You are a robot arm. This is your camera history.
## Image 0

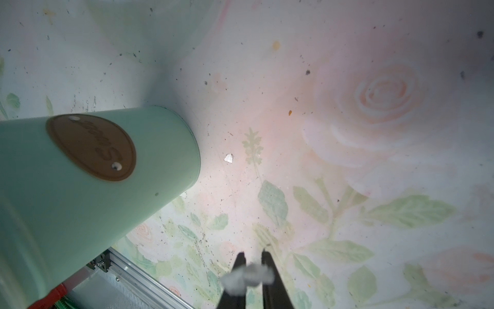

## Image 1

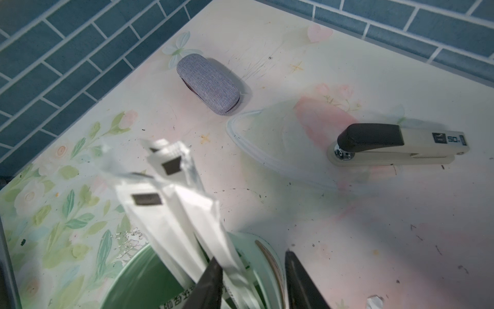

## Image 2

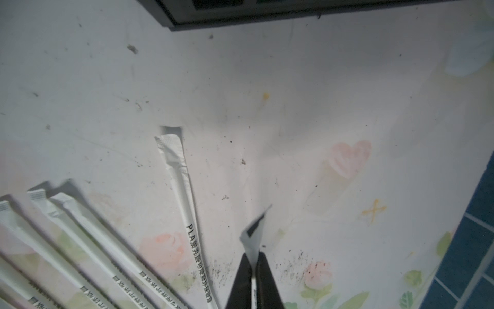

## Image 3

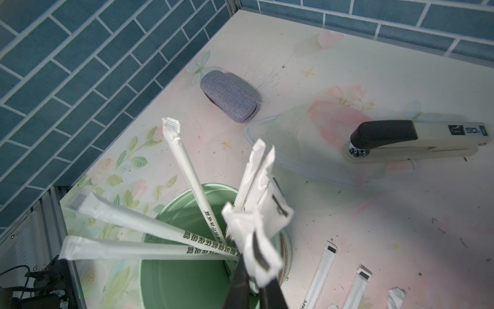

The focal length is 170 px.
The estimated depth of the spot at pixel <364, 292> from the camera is 20.9 centimeters.
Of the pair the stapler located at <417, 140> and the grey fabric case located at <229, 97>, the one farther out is the grey fabric case.
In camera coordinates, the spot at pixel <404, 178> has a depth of 24.1 centimeters.
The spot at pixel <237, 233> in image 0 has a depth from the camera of 22.1 centimeters.
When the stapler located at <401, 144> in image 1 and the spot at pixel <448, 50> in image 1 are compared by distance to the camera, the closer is the stapler located at <401, 144> in image 1.
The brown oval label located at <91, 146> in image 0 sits 11.6 centimeters from the camera.
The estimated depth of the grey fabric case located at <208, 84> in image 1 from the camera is 31.6 centimeters.
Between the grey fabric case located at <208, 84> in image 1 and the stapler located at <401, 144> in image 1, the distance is 29.8 centimeters.
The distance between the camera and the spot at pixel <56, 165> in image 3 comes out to 45.2 centimeters.
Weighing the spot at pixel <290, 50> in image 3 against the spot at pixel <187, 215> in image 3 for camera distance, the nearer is the spot at pixel <187, 215> in image 3.
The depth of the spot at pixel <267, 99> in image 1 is 32.6 centimeters.
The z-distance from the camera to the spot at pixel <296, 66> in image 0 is 14.0 centimeters.
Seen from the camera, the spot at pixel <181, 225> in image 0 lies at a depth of 25.7 centimeters.
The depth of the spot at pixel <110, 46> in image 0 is 20.1 centimeters.
